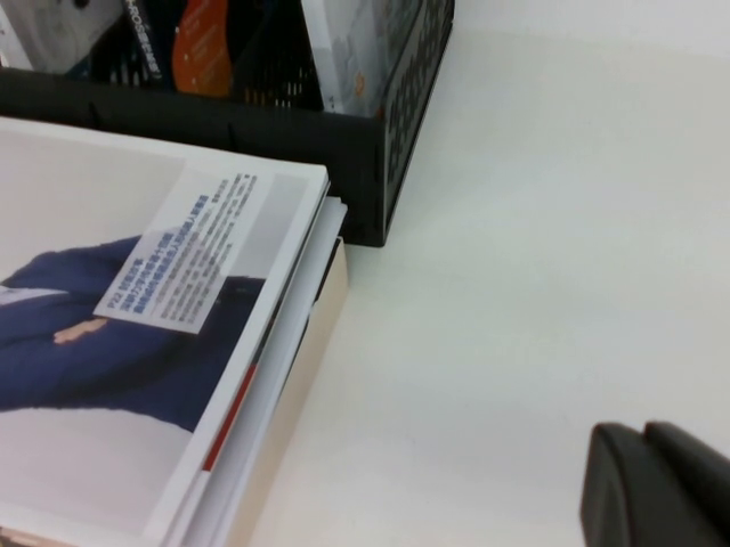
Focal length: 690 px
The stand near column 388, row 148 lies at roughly 0.37 m from the camera.
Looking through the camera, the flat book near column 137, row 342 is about 0.30 m away.
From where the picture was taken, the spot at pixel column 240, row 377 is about 0.29 m away.
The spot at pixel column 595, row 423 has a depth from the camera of 0.34 m.
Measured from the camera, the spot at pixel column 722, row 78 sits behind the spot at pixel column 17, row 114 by 0.12 m.
